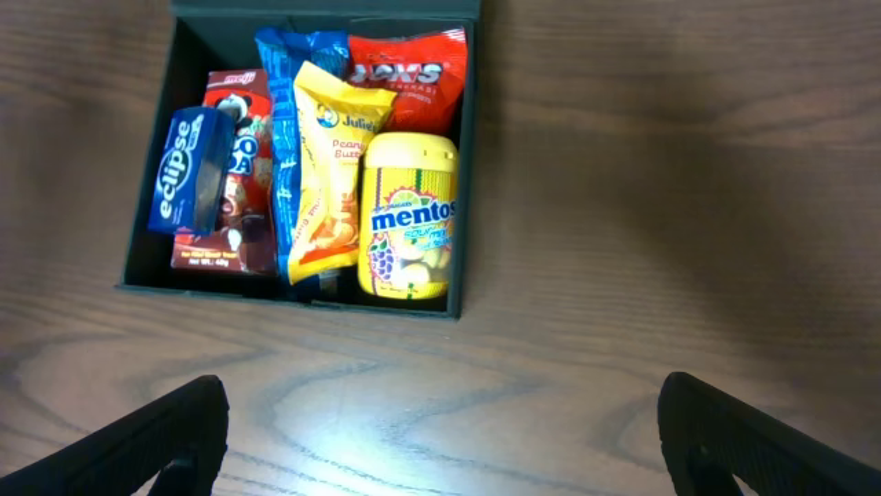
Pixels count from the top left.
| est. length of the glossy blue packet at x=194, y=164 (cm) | 7.5 |
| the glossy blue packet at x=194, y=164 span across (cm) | 3.9 |
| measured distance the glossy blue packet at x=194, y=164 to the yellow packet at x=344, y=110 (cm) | 9.6 |
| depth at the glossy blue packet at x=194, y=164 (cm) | 26.2 |
